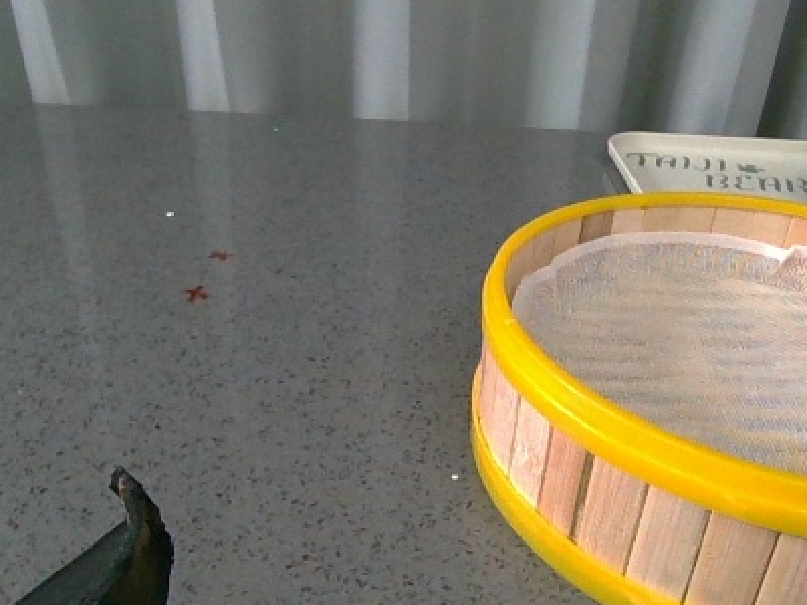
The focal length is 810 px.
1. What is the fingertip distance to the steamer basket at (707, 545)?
Approximately 5.4 in
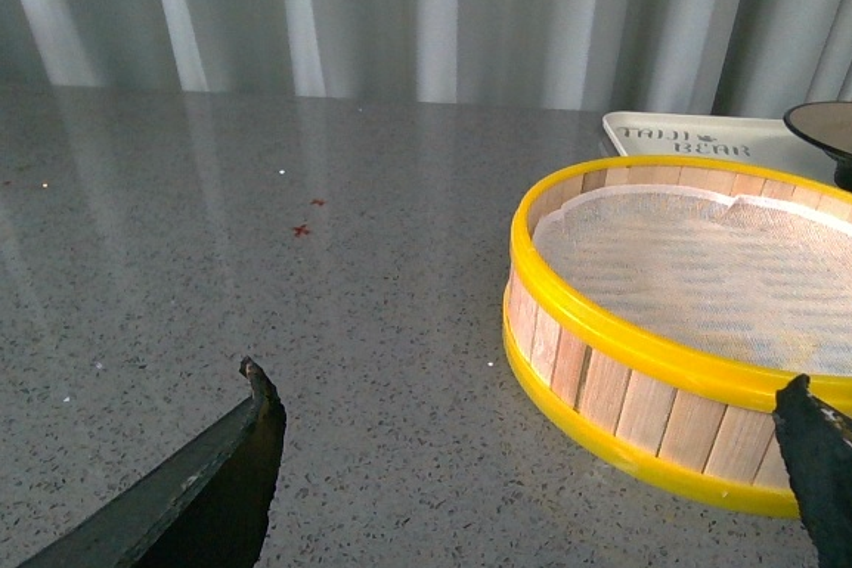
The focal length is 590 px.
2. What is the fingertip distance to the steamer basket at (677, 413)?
Approximately 5.4 in
